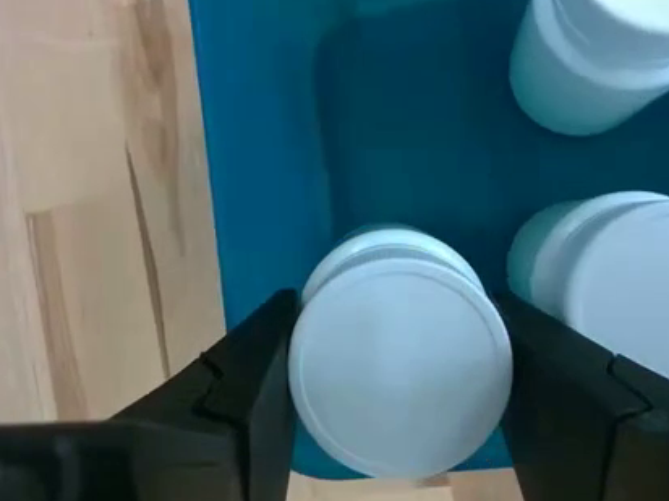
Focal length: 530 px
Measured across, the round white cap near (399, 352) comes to 1.4 inches.
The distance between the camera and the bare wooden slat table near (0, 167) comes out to 7.6 inches.
